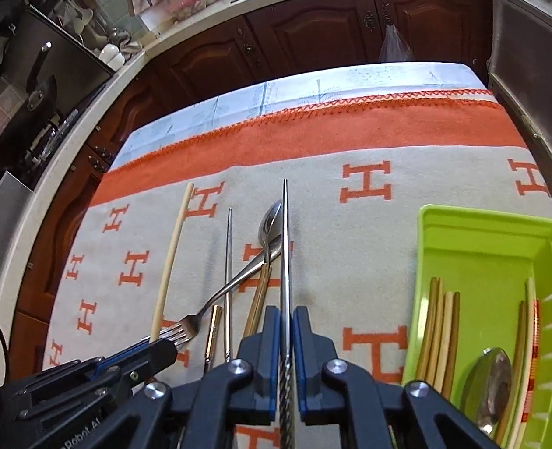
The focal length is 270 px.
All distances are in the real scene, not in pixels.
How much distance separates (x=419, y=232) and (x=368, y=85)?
0.257m

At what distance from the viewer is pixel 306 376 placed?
7.2cm

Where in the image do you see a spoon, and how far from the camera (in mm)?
[490,385], 95 mm

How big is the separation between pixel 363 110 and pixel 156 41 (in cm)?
81.6

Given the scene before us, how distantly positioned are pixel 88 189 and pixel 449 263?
0.673m

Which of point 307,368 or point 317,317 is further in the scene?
point 317,317

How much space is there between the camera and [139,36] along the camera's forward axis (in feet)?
2.426

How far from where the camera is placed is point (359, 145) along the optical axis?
0.824 feet

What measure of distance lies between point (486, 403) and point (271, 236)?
8.17 inches

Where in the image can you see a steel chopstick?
(285, 245)

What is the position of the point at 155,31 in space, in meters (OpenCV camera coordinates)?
(-0.463, -0.746, 0.752)

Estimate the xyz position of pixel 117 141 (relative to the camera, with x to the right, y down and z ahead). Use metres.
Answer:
(-0.423, -0.227, 0.602)

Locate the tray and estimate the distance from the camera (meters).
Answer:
(481, 231), 0.141 meters

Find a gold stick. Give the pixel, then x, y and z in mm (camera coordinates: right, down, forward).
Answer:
(213, 332), at (-51, 86, 200)

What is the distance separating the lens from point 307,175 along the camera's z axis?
0.831 ft

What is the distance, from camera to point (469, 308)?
0.141 metres

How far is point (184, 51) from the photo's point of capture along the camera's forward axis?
68.0cm

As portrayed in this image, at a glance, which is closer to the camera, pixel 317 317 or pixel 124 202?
pixel 317 317

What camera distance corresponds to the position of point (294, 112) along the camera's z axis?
0.309m

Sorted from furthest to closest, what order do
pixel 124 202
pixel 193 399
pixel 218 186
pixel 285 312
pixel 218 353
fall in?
pixel 124 202 > pixel 218 186 > pixel 218 353 > pixel 285 312 > pixel 193 399

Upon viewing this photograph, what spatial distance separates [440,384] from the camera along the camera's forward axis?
0.396 ft
